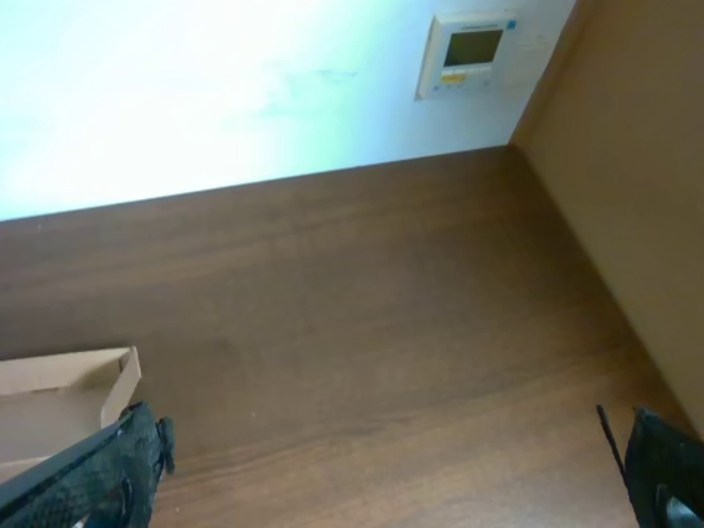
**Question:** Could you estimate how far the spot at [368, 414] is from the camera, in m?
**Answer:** 0.591 metres

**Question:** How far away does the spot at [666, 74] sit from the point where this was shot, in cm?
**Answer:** 55.6 centimetres

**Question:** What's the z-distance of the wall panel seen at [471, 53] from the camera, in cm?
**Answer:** 66.0 centimetres

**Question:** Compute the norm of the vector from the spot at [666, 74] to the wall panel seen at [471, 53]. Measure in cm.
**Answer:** 25.3 centimetres

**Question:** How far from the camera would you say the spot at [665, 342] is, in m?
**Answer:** 0.633 metres

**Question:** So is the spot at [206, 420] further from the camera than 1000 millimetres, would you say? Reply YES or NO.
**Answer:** NO

